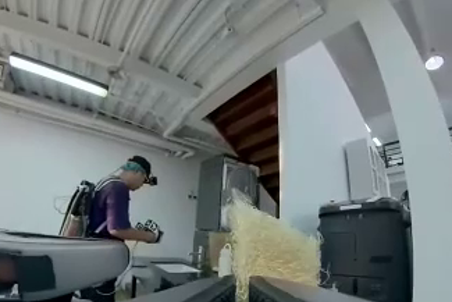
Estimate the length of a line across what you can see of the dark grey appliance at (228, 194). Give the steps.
Physical size ≈ 75.9 cm
Edges: (198, 192), (257, 196)
Size in the image = sqrt((257 - 198)^2 + (196 - 192)^2) = 59 px
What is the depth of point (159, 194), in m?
3.947
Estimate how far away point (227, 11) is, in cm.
167.4
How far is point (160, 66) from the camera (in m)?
2.385
